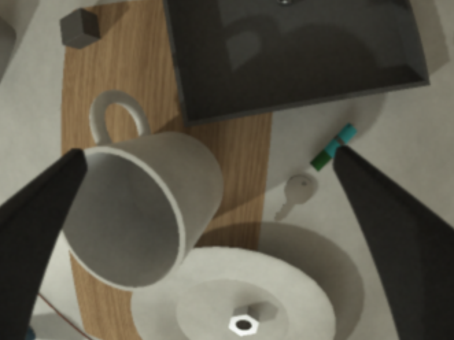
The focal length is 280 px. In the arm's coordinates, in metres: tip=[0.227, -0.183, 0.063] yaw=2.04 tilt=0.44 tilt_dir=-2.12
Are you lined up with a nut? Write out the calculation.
Nut: pixel (244, 325)
Spot straight below the gripper: (243, 134)
Gap right in the image ≈ 0.008 m
Gap up in the image ≈ -0.185 m
Image right, in the arm's axes = (cos(yaw), sin(yaw)) = (cos(2.04), sin(2.04)) = (-0.452, 0.892)
Image up, in the arm's axes = (-sin(yaw), cos(yaw)) = (-0.892, -0.452)
Move = gap right × image right + gap up × image up = 0.008 × (-0.452, 0.892) + (-0.185) × (-0.892, -0.452) = (0.161, 0.091) m
Target = tip + move = (0.227, -0.183) + (0.161, 0.091) = (0.388, -0.092) m
Length of the move = √(0.161² + 0.091²) = 0.185 m
Lined up (within 0.02 m)? 0.185 ≥ 0.02, so no
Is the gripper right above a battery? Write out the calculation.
Battery: pixel (332, 144)
Spot straight below the gripper: (243, 134)
Gap right in the image ≈ 0.069 m
Gap up in the image ≈ -0.005 m
Image right, in the arm's axes = (cos(yaw), sin(yaw)) = (cos(2.04), sin(2.04)) = (-0.452, 0.892)
Image up, in the arm's axes = (-sin(yaw), cos(yaw)) = (-0.892, -0.452)
Move = gap right × image right + gap up × image up = 0.069 × (-0.452, 0.892) + (-0.005) × (-0.892, -0.452) = (-0.027, 0.064) m
Target = tip + move = (0.227, -0.183) + (-0.027, 0.064) = (0.200, -0.119) m
Length of the move = √((-0.027)² + 0.064²) = 0.069 m
Lined up (within 0.02 m)? 0.069 ≥ 0.02, so no
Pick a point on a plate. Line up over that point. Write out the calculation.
Plate: pixel (207, 307)
Spot straight below the gripper: (243, 134)
Gap right in the image ≈ -0.030 m
Gap up in the image ≈ -0.171 m
Image right, in the arm's axes = (cos(yaw), sin(yaw)) = (cos(2.04), sin(2.04)) = (-0.452, 0.892)
Image up, in the arm's axes = (-sin(yaw), cos(yaw)) = (-0.892, -0.452)
Move = gap right × image right + gap up × image up = -0.030 × (-0.452, 0.892) + (-0.171) × (-0.892, -0.452) = (0.166, 0.051) m
Target = tip + move = (0.227, -0.183) + (0.166, 0.051) = (0.393, -0.132) m
Length of the move = √(0.166² + 0.051²) = 0.174 m
Already lined up (within 0.02 m)? 0.174 ≥ 0.02, so no
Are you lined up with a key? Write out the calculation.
Key: pixel (295, 193)
Spot straight below the gripper: (243, 134)
Gap right in the image ≈ 0.043 m
Gap up in the image ≈ -0.046 m
Image right, in the arm's axes = (cos(yaw), sin(yaw)) = (cos(2.04), sin(2.04)) = (-0.452, 0.892)
Image up, in the arm's axes = (-sin(yaw), cos(yaw)) = (-0.892, -0.452)
Move = gap right × image right + gap up × image up = 0.043 × (-0.452, 0.892) + (-0.046) × (-0.892, -0.452) = (0.022, 0.059) m
Target = tip + move = (0.227, -0.183) + (0.022, 0.059) = (0.249, -0.124) m
Length of the move = √(0.022² + 0.059²) = 0.063 m
Lined up (within 0.02 m)? 0.063 ≥ 0.02, so no
